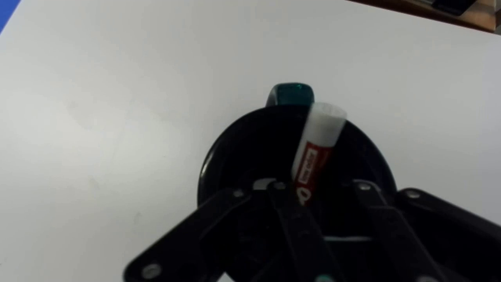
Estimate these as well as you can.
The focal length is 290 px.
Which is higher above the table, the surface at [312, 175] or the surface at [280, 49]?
It's the surface at [312, 175].
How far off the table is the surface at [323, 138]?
Its height is 10.6 cm.
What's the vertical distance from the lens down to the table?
The camera is at 23.3 cm.
